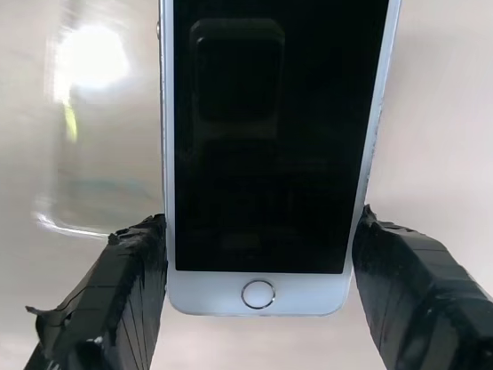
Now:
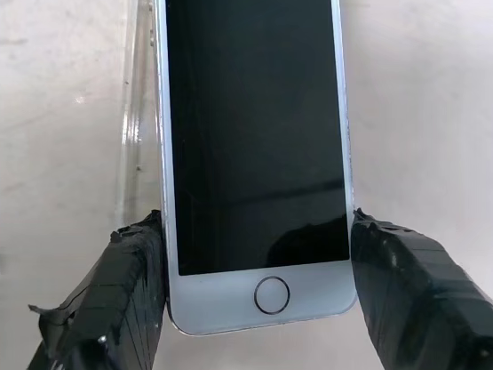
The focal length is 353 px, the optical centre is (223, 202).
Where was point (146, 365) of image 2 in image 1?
on the gripper
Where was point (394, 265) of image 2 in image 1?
on the gripper
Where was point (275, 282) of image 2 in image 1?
moved
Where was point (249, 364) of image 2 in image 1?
hidden
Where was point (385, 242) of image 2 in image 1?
on the gripper
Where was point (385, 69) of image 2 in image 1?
hidden
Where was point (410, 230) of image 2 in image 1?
on the gripper
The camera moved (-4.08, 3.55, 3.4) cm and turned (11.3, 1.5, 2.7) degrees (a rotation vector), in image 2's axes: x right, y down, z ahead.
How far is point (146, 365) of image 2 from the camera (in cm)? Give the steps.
Same point in image 1: it moves with the camera, so can't triangulate
Estimated depth ≈ 7.6 cm
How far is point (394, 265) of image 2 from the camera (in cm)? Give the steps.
Same point in image 1: it moves with the camera, so can't triangulate
Estimated depth ≈ 7.3 cm
